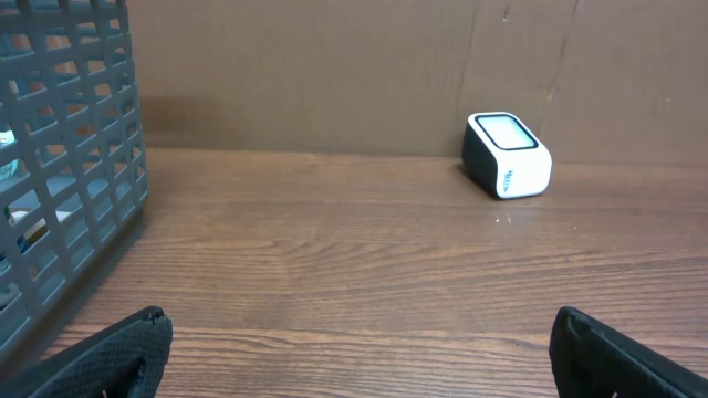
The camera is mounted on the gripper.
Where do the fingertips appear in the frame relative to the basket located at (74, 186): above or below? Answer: below
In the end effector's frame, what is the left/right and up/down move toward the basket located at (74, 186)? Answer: 22.4 cm to the left; 4.3 cm down
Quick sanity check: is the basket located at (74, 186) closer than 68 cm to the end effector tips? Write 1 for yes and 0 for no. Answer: 1
